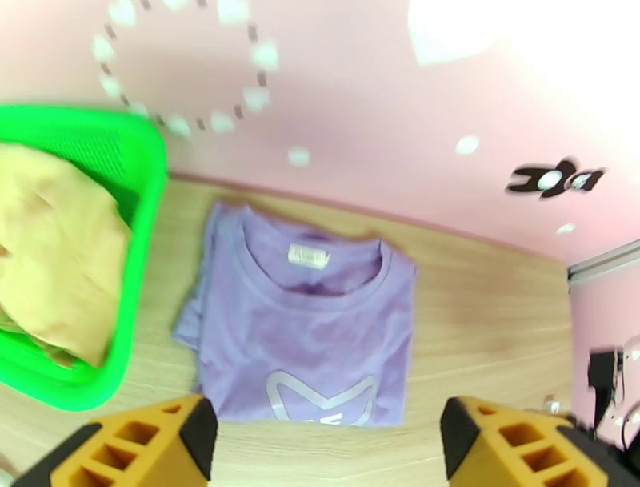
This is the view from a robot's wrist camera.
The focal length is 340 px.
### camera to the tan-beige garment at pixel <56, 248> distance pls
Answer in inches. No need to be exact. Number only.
9

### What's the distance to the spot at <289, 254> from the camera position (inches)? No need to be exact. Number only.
14

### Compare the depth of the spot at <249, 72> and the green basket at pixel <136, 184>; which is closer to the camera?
spot at <249, 72>

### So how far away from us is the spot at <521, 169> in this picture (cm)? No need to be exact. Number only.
33

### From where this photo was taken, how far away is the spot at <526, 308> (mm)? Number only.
504

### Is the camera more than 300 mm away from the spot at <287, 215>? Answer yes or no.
yes

